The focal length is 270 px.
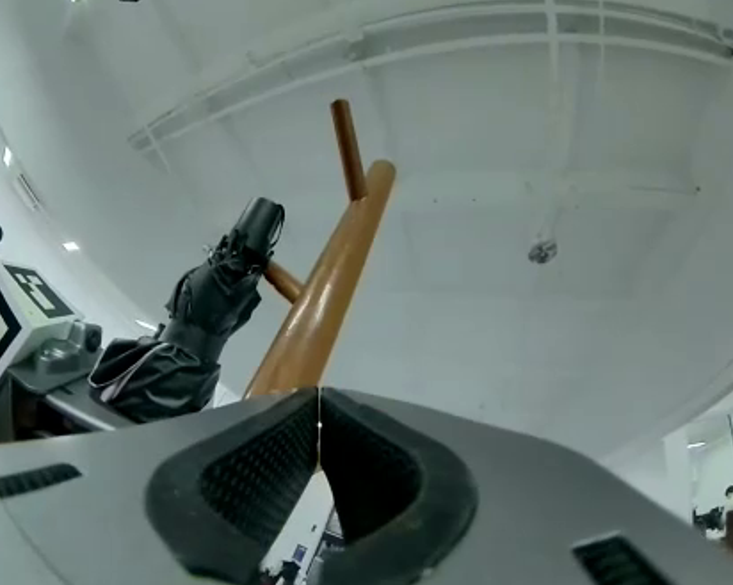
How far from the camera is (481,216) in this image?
236.1 centimetres

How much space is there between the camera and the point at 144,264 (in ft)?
9.137

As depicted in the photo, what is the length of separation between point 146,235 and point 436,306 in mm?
3853

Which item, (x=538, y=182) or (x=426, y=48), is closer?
(x=426, y=48)

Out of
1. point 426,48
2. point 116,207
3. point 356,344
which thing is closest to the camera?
point 426,48

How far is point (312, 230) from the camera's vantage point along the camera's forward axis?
116.96 inches

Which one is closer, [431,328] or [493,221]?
[493,221]

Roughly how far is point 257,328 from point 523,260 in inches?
155.76

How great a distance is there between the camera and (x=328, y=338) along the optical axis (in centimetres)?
14.1

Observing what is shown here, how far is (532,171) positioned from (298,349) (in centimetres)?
247.9

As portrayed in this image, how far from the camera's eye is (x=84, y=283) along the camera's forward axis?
284.3cm

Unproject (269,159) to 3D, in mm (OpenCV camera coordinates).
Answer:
(-952, -1336, 2353)

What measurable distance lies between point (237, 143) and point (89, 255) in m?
2.347

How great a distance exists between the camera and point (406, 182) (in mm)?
2281

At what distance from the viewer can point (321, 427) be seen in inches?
4.18

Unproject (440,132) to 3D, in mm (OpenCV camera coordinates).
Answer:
(620, -1225, 1876)

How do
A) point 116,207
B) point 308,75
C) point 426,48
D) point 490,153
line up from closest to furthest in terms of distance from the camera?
point 426,48, point 308,75, point 490,153, point 116,207

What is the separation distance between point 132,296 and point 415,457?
410.5 cm

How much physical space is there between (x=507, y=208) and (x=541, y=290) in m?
1.152

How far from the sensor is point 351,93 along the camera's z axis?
1743 millimetres

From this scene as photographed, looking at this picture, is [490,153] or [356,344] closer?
[490,153]

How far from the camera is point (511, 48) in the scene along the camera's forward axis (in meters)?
1.272

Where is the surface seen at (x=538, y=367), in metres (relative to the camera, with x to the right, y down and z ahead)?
(2.496, 1.125, 3.692)
